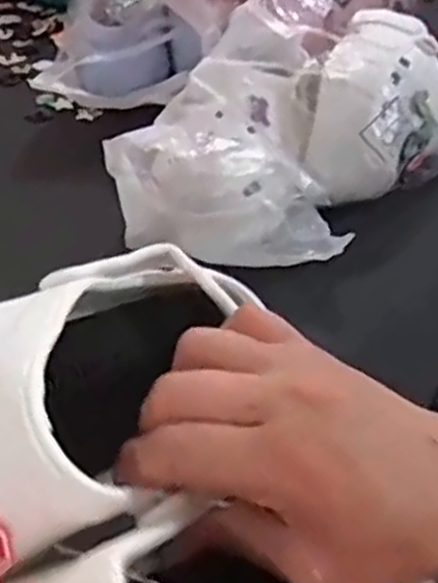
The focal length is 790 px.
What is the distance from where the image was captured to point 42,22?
3.373 ft

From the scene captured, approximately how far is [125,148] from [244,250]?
0.436 feet

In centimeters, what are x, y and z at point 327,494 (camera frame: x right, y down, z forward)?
(3.5, 6.5, 25.7)

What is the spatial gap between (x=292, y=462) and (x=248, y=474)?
0.015 m

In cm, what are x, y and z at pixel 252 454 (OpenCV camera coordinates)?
(1.1, 5.3, 25.8)

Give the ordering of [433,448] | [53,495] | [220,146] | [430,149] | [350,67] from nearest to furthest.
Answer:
[53,495] < [433,448] < [220,146] < [350,67] < [430,149]

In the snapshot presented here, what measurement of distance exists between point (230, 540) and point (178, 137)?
351 millimetres

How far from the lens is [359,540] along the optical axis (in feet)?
0.870

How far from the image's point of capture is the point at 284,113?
0.657 metres

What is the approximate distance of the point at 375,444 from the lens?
0.266 metres

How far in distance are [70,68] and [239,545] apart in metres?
0.659

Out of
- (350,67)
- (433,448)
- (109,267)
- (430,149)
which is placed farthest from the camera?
(430,149)

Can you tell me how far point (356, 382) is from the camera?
0.294m

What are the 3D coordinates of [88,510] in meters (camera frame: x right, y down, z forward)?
(-0.042, 0.071, 0.252)

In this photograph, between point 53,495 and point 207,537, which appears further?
point 207,537

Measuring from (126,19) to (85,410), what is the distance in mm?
589

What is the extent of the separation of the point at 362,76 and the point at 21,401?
18.68 inches

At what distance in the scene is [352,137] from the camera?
63.4cm

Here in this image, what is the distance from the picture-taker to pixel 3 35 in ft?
3.331

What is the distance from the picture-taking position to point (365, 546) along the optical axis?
26.6cm

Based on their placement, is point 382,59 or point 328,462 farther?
point 382,59

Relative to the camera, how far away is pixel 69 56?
84.0cm

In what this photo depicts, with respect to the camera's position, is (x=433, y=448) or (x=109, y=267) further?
(x=109, y=267)
